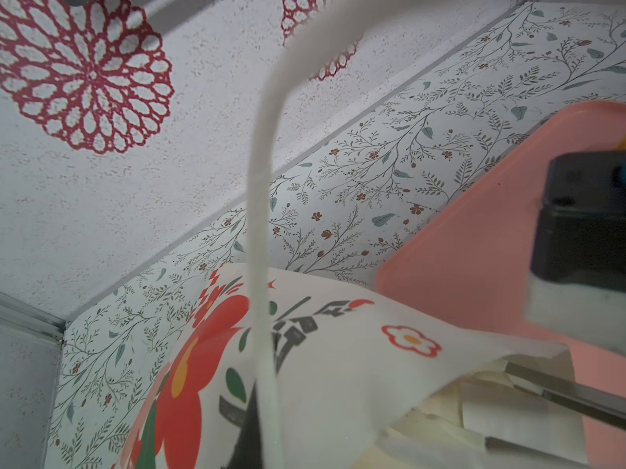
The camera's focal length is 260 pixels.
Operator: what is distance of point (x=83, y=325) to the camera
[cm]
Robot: 43.4 cm or so.
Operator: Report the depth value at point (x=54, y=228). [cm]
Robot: 38.9 cm from the camera.
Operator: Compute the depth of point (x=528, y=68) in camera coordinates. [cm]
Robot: Depth: 48.9 cm.
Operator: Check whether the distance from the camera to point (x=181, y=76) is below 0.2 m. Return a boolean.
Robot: False
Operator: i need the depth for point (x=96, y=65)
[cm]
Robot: That's 31.5 cm.
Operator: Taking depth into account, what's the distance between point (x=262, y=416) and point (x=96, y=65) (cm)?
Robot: They're about 45.5 cm apart.
